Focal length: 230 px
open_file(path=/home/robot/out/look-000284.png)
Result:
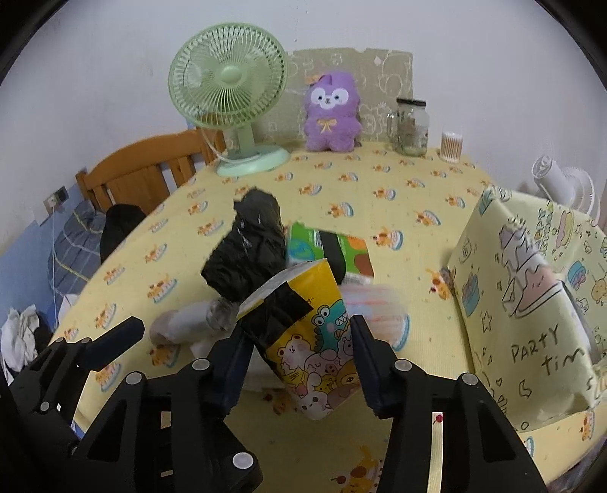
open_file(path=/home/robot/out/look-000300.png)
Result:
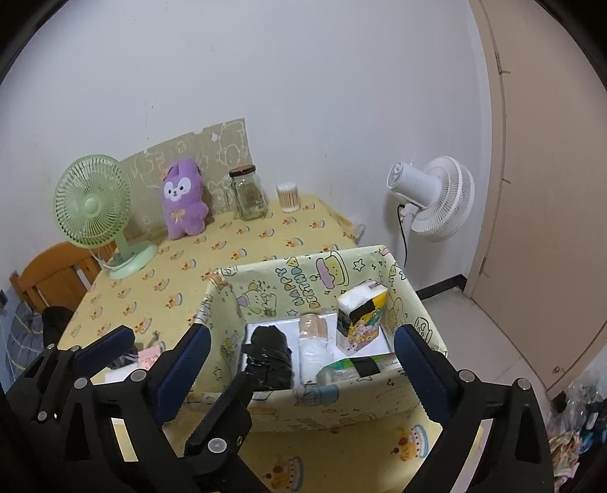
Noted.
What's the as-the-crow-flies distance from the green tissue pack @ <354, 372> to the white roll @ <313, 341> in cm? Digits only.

8.8

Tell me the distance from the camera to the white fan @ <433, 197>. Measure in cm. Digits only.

60.7

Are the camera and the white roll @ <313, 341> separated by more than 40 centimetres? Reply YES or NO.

NO

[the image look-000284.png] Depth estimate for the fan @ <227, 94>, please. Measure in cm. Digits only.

30.8

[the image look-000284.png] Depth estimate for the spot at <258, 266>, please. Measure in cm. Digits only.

15.2

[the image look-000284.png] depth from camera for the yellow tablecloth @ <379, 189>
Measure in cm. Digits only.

34.2

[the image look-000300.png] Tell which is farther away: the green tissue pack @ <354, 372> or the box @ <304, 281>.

box

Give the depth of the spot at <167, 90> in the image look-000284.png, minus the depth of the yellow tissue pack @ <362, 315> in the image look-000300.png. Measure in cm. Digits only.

30.1

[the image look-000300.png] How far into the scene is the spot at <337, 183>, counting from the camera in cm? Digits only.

73.9

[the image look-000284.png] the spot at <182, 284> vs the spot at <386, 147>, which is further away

spot at <386, 147>

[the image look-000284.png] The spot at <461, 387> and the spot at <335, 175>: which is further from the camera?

spot at <335, 175>

